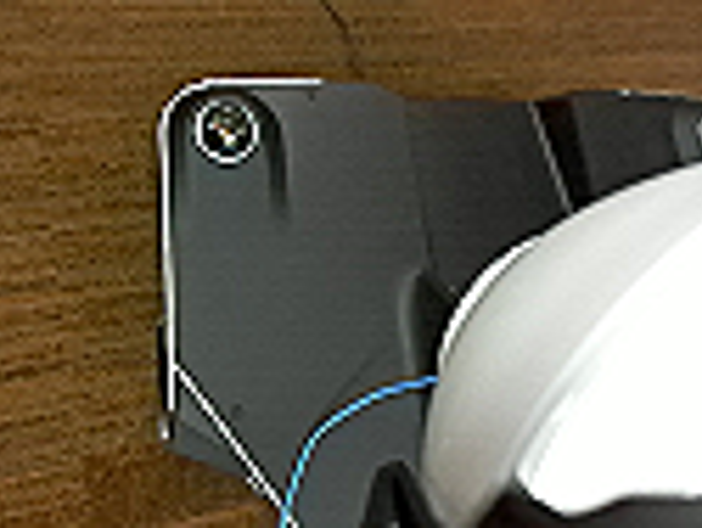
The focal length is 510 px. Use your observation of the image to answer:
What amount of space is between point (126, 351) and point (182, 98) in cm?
37.5

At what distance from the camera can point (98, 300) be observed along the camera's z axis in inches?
25.02

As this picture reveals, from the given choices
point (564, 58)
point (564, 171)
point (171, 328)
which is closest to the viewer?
point (171, 328)

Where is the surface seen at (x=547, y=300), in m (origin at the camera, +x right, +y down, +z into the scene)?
(0.049, 0.009, 0.128)

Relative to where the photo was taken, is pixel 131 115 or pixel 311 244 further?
pixel 131 115

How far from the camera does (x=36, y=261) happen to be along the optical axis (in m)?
0.630

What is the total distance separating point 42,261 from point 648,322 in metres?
0.685

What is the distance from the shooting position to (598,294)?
0.379 feet

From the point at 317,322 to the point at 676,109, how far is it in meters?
0.490

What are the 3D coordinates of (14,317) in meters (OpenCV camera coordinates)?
(-0.432, 0.068, 0.645)

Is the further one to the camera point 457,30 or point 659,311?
point 457,30

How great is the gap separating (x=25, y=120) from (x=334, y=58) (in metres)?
0.408

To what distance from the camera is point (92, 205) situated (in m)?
0.678

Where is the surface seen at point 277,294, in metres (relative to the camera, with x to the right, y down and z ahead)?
(-0.060, 0.025, 0.418)

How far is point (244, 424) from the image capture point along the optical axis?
1.263ft

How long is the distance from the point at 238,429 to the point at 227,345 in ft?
0.211

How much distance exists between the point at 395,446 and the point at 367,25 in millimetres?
574

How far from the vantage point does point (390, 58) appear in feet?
2.254

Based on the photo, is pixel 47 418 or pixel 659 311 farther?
pixel 47 418

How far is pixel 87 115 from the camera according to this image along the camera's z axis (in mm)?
674

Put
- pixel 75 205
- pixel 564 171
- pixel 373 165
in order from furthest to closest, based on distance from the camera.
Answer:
pixel 75 205, pixel 564 171, pixel 373 165

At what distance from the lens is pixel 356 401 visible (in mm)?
407

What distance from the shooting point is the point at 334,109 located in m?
0.478
